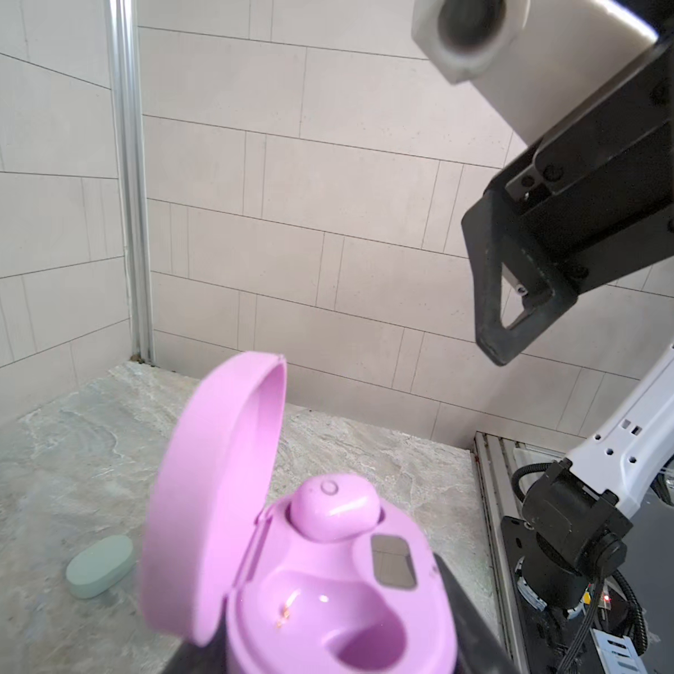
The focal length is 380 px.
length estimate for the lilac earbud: 20 mm
